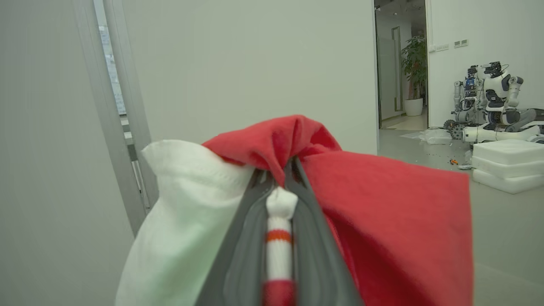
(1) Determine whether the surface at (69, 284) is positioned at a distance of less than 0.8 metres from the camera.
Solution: Yes.
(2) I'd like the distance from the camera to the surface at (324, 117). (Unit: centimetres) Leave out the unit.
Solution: 79.7
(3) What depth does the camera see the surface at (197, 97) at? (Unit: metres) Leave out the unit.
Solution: 0.526
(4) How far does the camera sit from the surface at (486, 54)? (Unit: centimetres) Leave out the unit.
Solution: 262.4
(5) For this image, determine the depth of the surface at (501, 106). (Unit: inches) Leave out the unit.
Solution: 81.6
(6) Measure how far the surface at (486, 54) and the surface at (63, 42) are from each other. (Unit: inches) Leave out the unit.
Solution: 161.6
